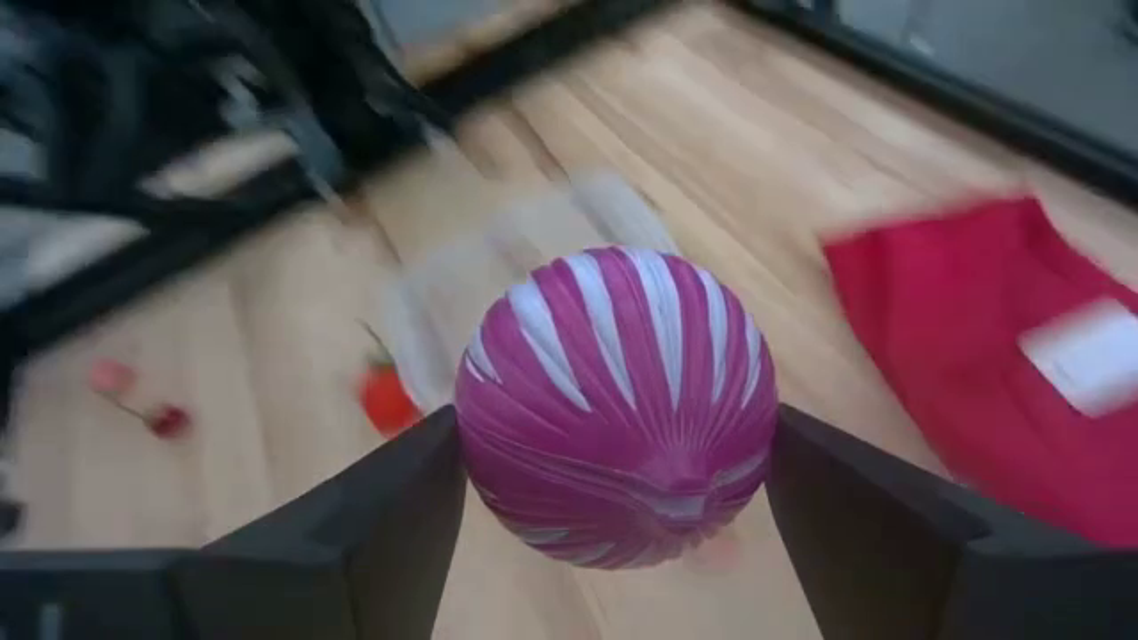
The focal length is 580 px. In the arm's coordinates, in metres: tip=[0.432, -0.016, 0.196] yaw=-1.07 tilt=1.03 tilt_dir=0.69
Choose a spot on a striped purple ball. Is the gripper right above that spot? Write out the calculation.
Striped purple ball: at (617, 408)
Where the gripper would land: (619, 422)
Error right in the picture ~ 0.005 m
Error up in the picture ~ -0.010 m (as if seen from straight overhead; perspective puts the point's pixel above the landing spot)
Picture right, in the arm's axes = (cos(yaw), sin(yaw)) = (cos(-1.07), sin(-1.07)) = (0.480, -0.877)
Picture up, in the arm's axes = (-sin(yaw), cos(yaw)) = (0.877, 0.480)
Move = error right * picture right + error up * picture up = 0.005 * (0.480, -0.877) + (-0.010) * (0.877, 0.480) = (-0.006, -0.009) m
Goal = tip + move = (0.432, -0.016) + (-0.006, -0.009) = (0.426, -0.025) m
Length of the move = sqrt((-0.006)**2 + (-0.009)**2) = 0.011 m
Lined up (within 0.02 m)? 0.011 < 0.02, so yes
